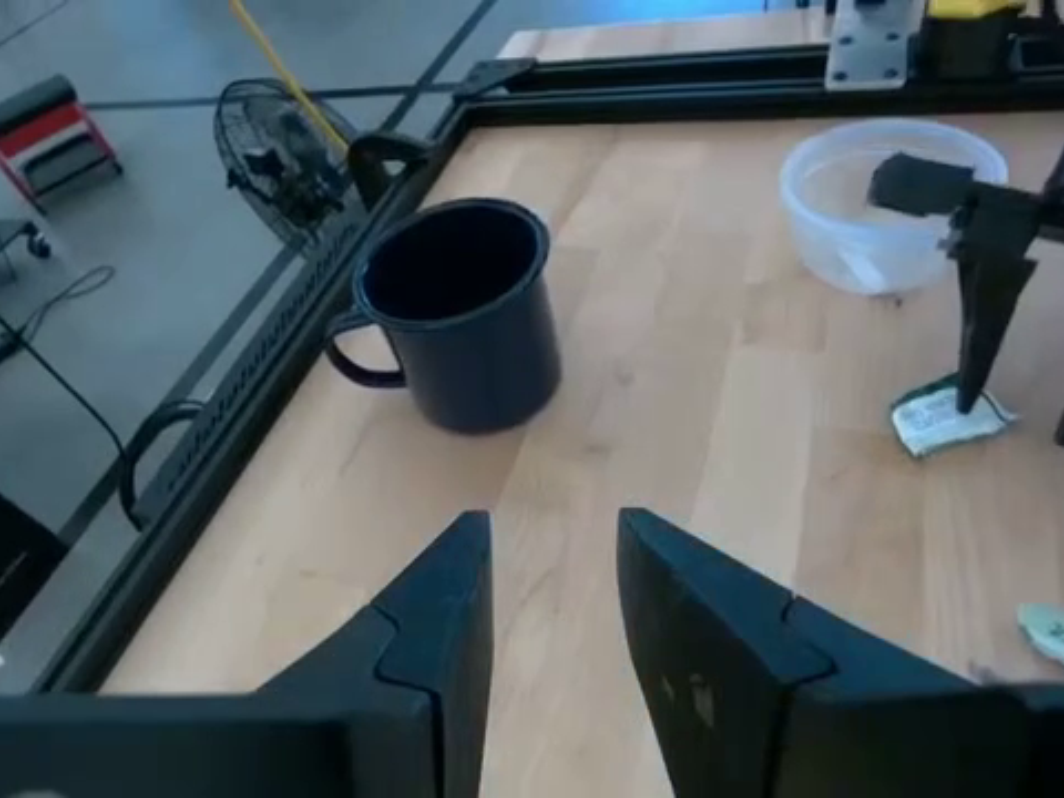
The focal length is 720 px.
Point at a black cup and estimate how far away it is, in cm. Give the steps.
Pixel: (448, 287)
Edges: (418, 405), (517, 206)
Apparent size = √((517 − 418)² + (405 − 206)²) = 222 px
Physical size ≈ 11.7 cm
Distance from the camera = focal length × physical size ÷ apparent size = 720 × 11.7 ÷ 222 = 37.9 cm
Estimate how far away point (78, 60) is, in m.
4.167
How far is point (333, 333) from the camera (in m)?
0.395
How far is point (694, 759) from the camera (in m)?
0.077
